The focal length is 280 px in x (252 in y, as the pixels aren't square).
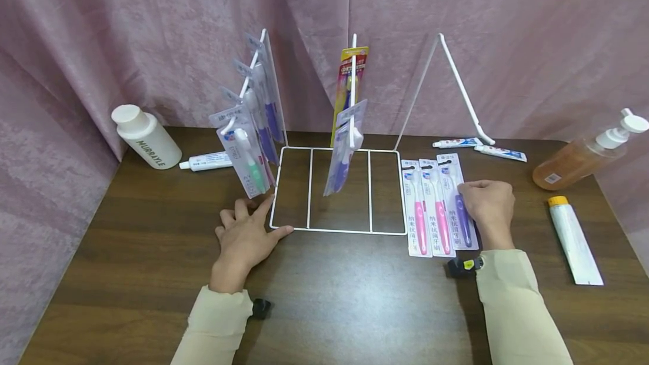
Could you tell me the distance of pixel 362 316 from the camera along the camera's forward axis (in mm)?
456

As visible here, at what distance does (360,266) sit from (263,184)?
0.231 m

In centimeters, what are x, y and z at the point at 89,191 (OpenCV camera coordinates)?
(-46.6, 2.0, 54.1)

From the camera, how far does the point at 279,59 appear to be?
1.576ft

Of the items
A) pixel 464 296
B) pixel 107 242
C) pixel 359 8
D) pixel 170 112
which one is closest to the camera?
pixel 359 8

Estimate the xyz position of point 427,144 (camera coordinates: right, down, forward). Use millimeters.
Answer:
(232, -94, 649)

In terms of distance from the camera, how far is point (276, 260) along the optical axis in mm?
506

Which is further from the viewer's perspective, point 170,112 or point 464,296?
point 170,112

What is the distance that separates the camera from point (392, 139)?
2.140ft

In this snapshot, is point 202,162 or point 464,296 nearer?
point 464,296

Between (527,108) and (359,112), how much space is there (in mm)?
455

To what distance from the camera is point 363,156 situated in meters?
0.624

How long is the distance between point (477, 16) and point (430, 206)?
344mm

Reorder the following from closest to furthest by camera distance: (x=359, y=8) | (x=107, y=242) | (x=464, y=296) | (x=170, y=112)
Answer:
1. (x=359, y=8)
2. (x=464, y=296)
3. (x=107, y=242)
4. (x=170, y=112)

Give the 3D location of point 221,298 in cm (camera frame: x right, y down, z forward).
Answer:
(-13.8, 17.2, 37.4)

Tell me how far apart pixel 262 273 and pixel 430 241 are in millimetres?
308

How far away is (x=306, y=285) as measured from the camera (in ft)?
1.577

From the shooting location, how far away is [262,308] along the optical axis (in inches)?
17.27

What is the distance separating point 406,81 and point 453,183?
24.1 cm

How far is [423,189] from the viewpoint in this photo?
58.0cm

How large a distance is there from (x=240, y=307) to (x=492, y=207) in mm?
413

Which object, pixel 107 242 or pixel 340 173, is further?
pixel 107 242

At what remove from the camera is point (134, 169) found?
1.954 ft
